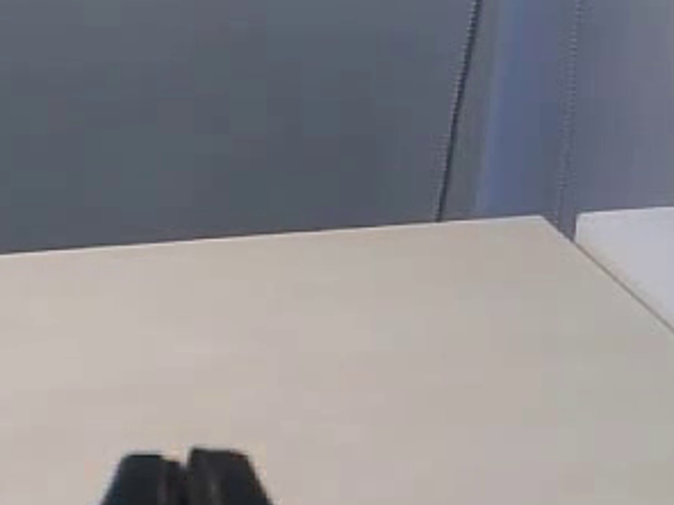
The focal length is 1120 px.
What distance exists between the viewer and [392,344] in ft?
2.056

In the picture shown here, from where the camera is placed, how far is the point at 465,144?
43.39 inches

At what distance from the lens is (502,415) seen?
1.873ft

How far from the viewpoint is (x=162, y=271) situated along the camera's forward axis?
69.2 cm

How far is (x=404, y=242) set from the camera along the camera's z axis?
0.751 metres

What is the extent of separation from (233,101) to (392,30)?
0.513ft

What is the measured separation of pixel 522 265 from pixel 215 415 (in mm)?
257

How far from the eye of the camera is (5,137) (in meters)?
0.939

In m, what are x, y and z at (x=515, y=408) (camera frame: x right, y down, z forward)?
(0.088, 0.077, 0.578)

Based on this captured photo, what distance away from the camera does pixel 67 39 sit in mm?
917

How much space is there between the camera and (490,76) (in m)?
1.077

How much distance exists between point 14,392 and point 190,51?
469mm

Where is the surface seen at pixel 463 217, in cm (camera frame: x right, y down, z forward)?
(12.4, -3.5, 114.1)

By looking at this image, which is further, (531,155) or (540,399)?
(531,155)

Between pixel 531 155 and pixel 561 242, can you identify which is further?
pixel 531 155

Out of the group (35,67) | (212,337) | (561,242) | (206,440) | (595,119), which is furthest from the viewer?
(595,119)

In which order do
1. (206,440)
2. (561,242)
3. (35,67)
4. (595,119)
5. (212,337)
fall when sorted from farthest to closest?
1. (595,119)
2. (35,67)
3. (561,242)
4. (212,337)
5. (206,440)

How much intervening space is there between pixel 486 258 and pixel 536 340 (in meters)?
0.105

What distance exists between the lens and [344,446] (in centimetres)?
53.8

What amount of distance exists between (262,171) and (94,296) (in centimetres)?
40.2

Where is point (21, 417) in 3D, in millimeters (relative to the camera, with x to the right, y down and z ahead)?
(-155, 82, 541)

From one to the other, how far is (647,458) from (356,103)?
0.559 meters
